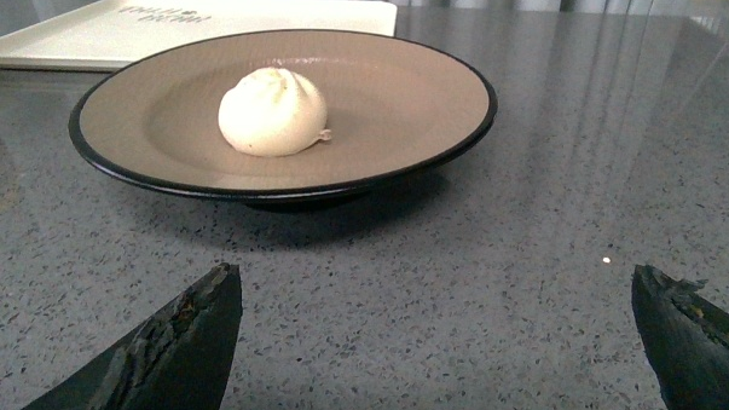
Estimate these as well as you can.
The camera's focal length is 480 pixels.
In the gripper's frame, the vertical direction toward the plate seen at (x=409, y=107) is down.
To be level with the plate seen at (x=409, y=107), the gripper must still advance 20.2 centimetres.
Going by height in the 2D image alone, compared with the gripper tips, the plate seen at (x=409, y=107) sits higher.
